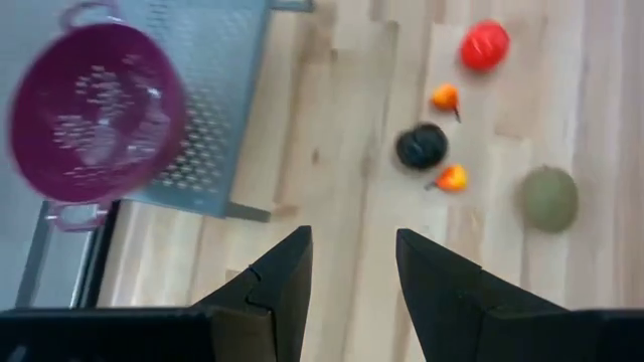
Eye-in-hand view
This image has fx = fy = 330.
If a person described the colander at x=99, y=117 as being to the left of the dark ball at x=421, y=144 here, did they get it right?
Answer:
yes
Within the frame, could more equal-width items be lined up side by side to the right of the dark ball at x=421, y=144 than to its left?
Answer:
no
